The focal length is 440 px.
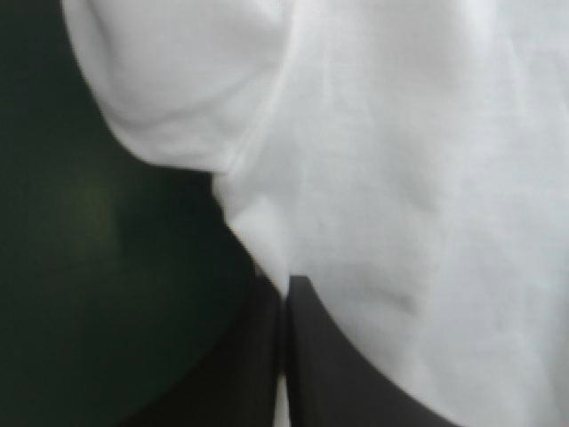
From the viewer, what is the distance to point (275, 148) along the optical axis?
124 millimetres

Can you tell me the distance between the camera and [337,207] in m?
0.128

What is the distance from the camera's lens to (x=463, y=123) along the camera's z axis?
0.407 feet

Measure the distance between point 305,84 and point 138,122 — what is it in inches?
1.85

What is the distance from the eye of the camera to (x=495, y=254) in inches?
5.13

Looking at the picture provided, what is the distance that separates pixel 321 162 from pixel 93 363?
3.70 inches

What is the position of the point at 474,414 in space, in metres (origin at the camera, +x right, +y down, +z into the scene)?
(0.060, 0.070, 0.139)

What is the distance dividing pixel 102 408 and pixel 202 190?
0.261ft

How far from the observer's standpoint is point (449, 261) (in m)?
0.129

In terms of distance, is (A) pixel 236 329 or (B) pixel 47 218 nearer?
(A) pixel 236 329

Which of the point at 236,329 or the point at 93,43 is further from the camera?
the point at 93,43

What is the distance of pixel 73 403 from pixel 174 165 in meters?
0.085

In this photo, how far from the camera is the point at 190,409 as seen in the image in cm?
6.2

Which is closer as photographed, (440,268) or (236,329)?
(236,329)

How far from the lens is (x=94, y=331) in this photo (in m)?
0.135

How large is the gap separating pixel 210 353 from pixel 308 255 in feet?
0.177

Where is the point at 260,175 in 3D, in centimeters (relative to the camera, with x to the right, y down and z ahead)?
(-0.6, -0.5, 12.4)

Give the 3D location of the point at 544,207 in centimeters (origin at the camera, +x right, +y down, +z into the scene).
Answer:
(7.6, 0.5, 12.8)

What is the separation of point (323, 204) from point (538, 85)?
6.8cm

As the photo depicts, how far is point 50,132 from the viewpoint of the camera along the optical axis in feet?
0.401

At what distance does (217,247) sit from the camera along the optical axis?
0.426 feet
